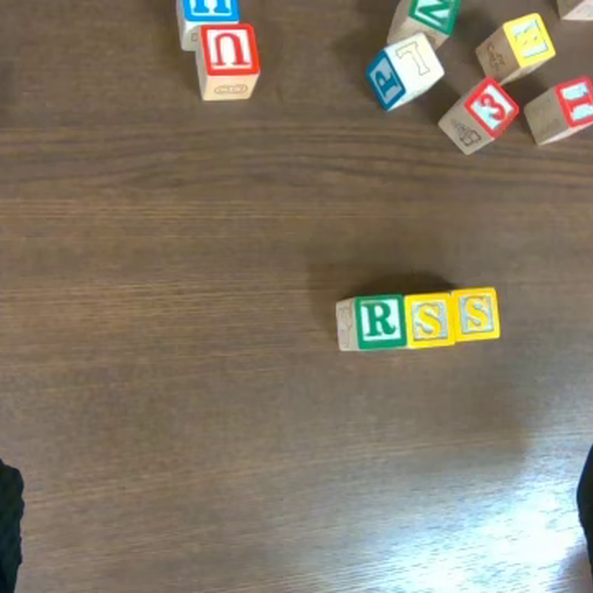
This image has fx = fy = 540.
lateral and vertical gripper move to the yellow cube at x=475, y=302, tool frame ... right 4.5 in and down 2.7 in
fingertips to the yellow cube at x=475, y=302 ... 9.9 in
